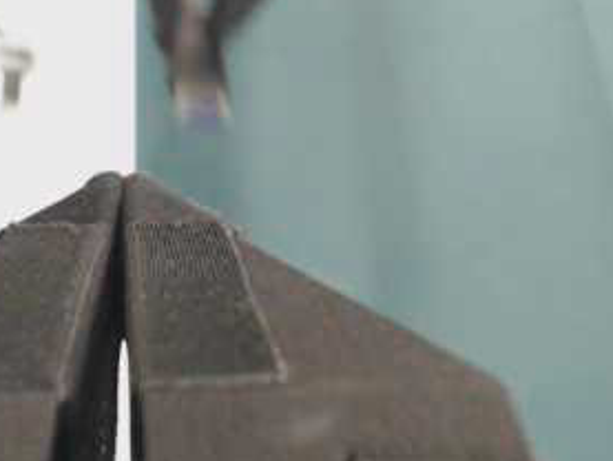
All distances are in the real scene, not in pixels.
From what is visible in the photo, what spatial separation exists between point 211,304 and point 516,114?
0.473m

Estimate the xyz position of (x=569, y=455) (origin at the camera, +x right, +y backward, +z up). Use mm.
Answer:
(84, -467, -72)

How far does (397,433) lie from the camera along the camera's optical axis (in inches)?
3.25

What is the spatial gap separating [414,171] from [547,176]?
1.99 inches

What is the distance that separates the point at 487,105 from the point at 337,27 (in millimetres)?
71

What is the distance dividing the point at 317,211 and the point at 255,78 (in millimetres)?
71

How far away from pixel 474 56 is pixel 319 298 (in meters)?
0.489

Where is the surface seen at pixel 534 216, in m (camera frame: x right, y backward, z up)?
(0.084, -0.533, 0.006)

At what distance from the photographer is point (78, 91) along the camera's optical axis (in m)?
0.526

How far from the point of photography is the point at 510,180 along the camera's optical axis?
544 mm

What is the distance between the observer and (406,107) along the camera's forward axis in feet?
1.845

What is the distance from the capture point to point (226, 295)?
108 mm

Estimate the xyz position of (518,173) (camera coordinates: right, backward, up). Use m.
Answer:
(0.080, -0.546, 0.022)

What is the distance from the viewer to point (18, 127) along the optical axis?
51.2 centimetres

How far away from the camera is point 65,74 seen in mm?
531

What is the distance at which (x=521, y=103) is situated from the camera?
22.50 inches

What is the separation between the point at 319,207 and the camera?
0.524 m
